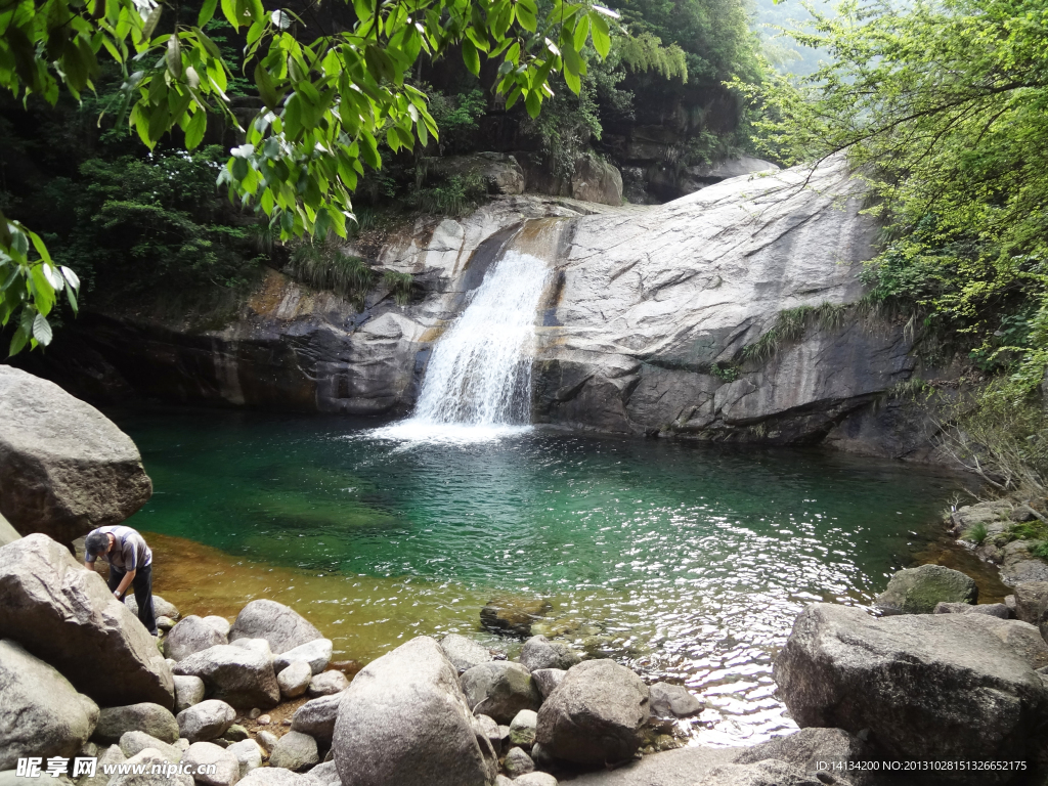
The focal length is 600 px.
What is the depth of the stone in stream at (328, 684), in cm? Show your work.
Edges: (306, 692), (346, 678)
Physical size ≈ 34.3 cm
Apparent size = √((346 − 306)² + (692 − 678)²) = 42 px
Depth = focal length × physical size ÷ apparent size = 600 × 34.3 ÷ 42 = 490.0 cm
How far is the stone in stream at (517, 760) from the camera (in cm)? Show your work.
Edges: (503, 769), (532, 759)
Physical size ≈ 19.7 cm
Apparent size = √((532 − 503)² + (769 − 759)²) = 31 px
Depth = focal length × physical size ÷ apparent size = 600 × 19.7 ÷ 31 = 381.3 cm
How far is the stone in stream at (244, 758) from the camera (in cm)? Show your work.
Edges: (232, 743), (245, 775)
Physical size ≈ 22.5 cm
Apparent size = √((245 − 232)² + (775 − 743)²) = 35 px
Depth = focal length × physical size ÷ apparent size = 600 × 22.5 ÷ 35 = 385.7 cm
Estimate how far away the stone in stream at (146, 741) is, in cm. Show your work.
Edges: (118, 744), (182, 751)
Physical size ≈ 38.2 cm
Apparent size = √((182 − 118)² + (751 − 744)²) = 64 px
Depth = focal length × physical size ÷ apparent size = 600 × 38.2 ÷ 64 = 358.1 cm
